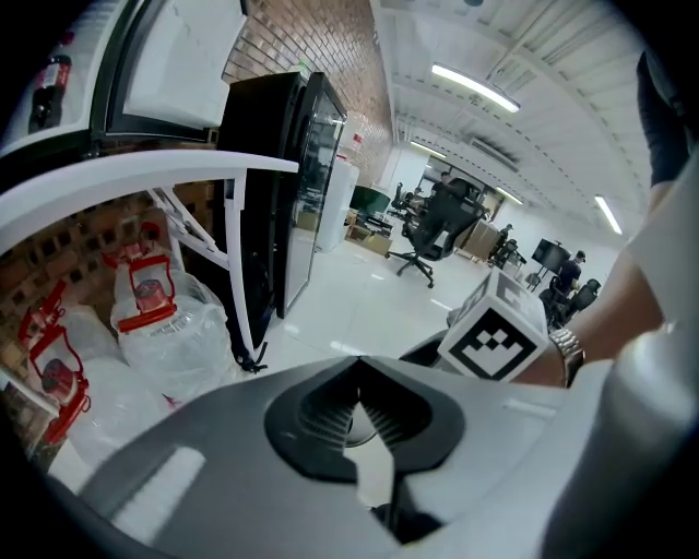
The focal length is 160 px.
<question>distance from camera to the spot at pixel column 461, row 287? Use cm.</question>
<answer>206.9cm</answer>
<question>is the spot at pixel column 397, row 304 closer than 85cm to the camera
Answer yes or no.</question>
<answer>no</answer>
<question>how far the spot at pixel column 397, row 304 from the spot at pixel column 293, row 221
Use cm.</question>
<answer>101.9cm</answer>
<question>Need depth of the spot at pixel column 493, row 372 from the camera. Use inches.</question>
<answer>3.7in</answer>
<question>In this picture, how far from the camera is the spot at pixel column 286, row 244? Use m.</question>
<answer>0.612m</answer>
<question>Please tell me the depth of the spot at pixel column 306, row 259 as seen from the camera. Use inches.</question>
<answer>36.4in</answer>
